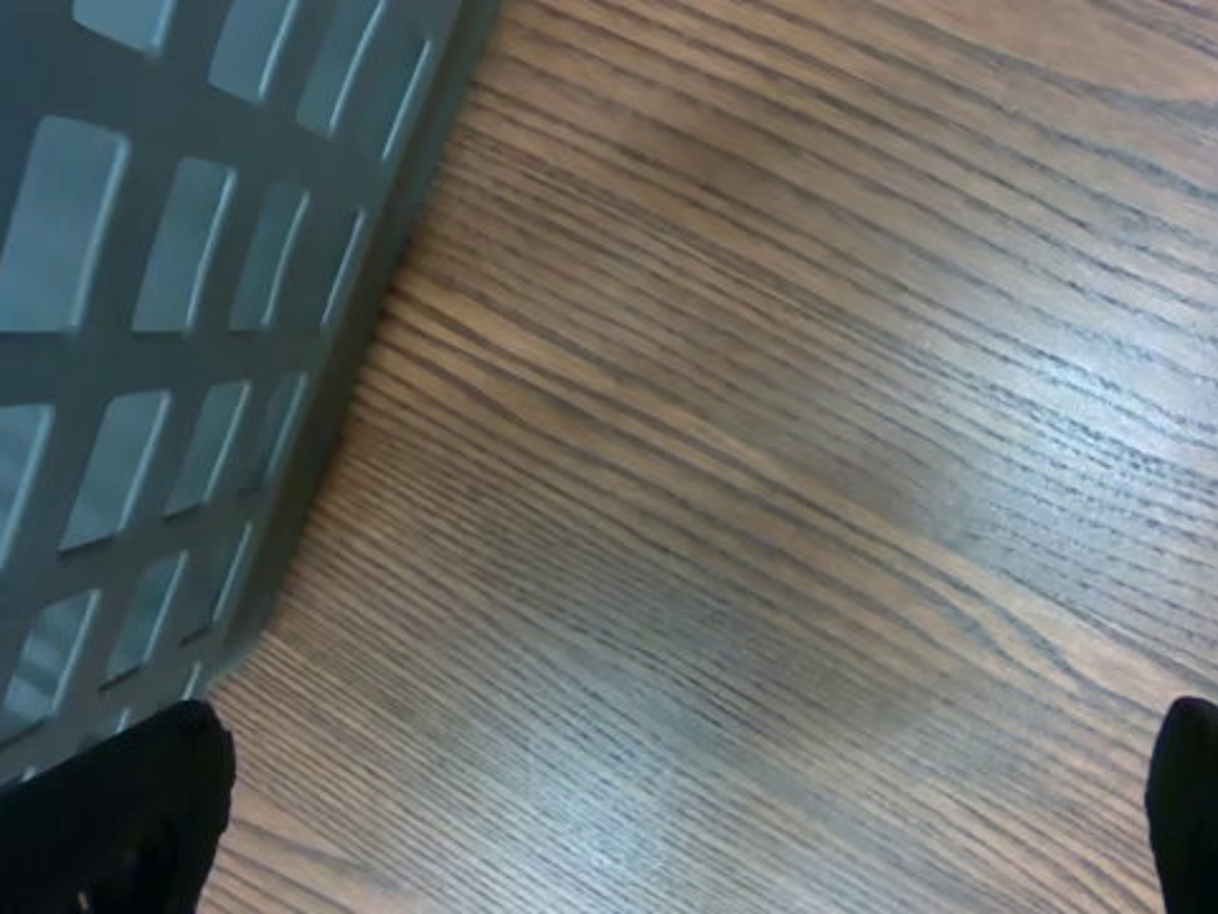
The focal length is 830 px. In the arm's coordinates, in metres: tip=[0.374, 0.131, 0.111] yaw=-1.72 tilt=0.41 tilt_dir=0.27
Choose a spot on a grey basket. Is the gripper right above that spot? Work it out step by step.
Grey basket: at (143, 163)
Where the gripper would land: (747, 552)
Gap right in the picture ≈ -0.083 m
Gap up in the picture ≈ 0.074 m
Picture right, in the arm's axes = (cos(yaw), sin(yaw)) = (cos(-1.72), sin(-1.72)) = (-0.149, -0.989)
Picture up, in the arm's axes = (-sin(yaw), cos(yaw)) = (0.989, -0.149)
Move = gap right · picture right + gap up · picture up = -0.083 · (-0.149, -0.989) + 0.074 · (0.989, -0.149) = (0.086, 0.071) m
New position = tip + move = (0.374, 0.131) + (0.086, 0.071) = (0.460, 0.202) m
Length of the move = √(0.086² + 0.071²) = 0.112 m
Lined up (within 0.02 m)? 0.112 ≥ 0.02, so no
